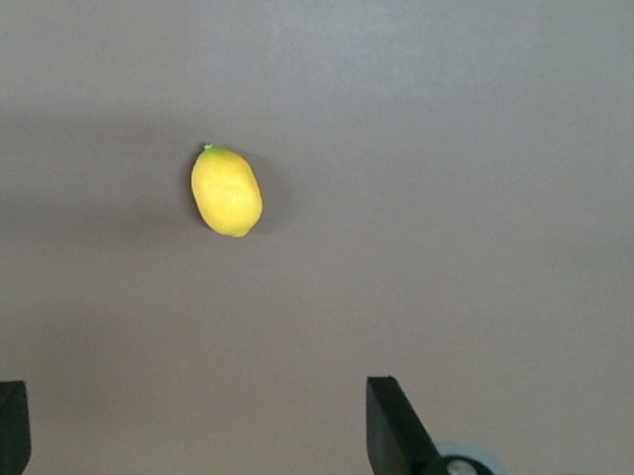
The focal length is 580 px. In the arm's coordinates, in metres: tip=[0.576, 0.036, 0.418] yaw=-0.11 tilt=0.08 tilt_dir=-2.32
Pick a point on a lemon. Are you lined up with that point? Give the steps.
Lemon: pixel (224, 186)
Going straight down, the gripper lands at: (238, 173)
Offset right in the image ≈ -0.012 m
Offset up in the image ≈ -0.011 m
Image right, in the arm's axes = (cos(yaw), sin(yaw)) = (cos(-0.11), sin(-0.11)) = (0.994, -0.110)
Image up, in the arm's axes = (-sin(yaw), cos(yaw)) = (0.110, 0.994)
Move = offset right * image right + offset up * image up = -0.012 * (0.994, -0.110) + (-0.011) * (0.110, 0.994) = (-0.013, -0.010) m
Target = tip + move = (0.576, 0.036) + (-0.013, -0.010) = (0.563, 0.026) m
Distance to move = sqrt((-0.013)^2 + (-0.010)^2) = 0.016 m
Lined up (within 0.02 m)? 0.016 < 0.02, so yes
